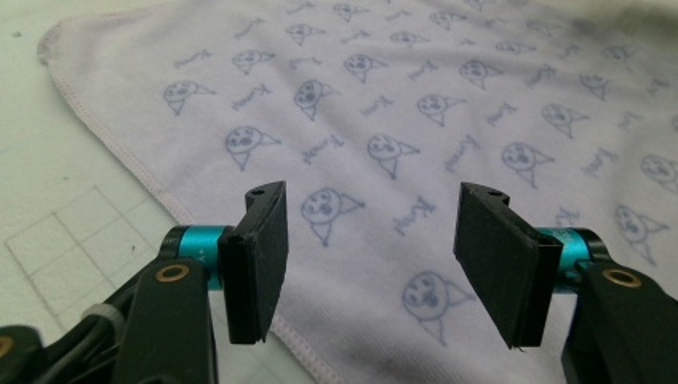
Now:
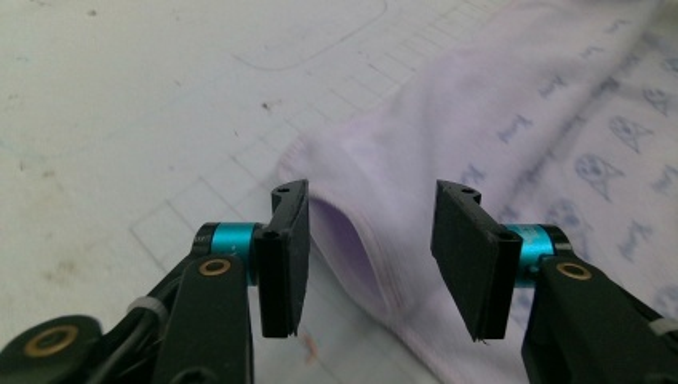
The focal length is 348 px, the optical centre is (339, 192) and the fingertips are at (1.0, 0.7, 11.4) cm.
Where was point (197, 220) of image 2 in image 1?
[82, 230]
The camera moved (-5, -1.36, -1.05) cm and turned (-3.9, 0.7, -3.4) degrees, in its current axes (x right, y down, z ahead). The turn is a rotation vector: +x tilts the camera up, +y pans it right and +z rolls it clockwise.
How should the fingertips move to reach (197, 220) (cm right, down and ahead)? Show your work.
In image 1: (82, 230)
Lens distortion: small
Without the rotation = (82, 230) rotated by (3.9, -0.7, 3.4) degrees = (75, 191)
Shift in x = 75 − 197 = -122 px
Pixels from centre = 75 − 339 = -264 px
Depth = (focal length × move right − pixels from centre × move ahead) / shift = (348 × (-5) − (-264) × (-1.05)) / (-122) = (-1740 − 277.2) / (-122) = -2017.2 / (-122) = 16.5 cm
Right of the camera = (x − centre x) × depth / focal length = (197 − 339) × 16.5 / 348 = -6.7 cm
Down from the camera = (y − centre y) × depth / focal length = (220 − 192) × 16.5 / 348 = 1.3 cm
Offset = (right, down, depth) − fingertips = (-6.7, 1.3, 16.5) − (1.0, 0.7, 11.4) = (-7.7, 0.6, 5.1) cm
Between the fingers? no
